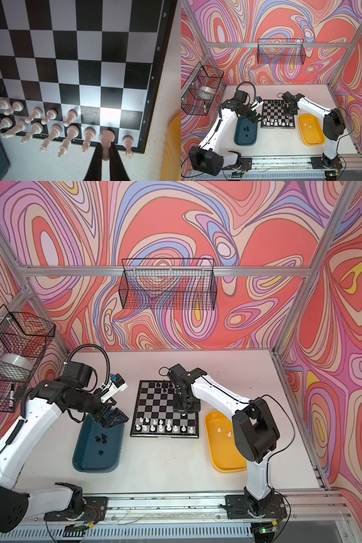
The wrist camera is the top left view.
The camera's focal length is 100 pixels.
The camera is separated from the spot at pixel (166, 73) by 12.8 cm.
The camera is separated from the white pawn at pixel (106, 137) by 9.5 cm.
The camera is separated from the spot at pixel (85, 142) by 15.3 cm.
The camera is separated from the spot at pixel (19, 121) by 20.0 cm.
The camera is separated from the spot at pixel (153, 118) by 15.3 cm.
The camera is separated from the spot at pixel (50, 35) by 14.0 cm.
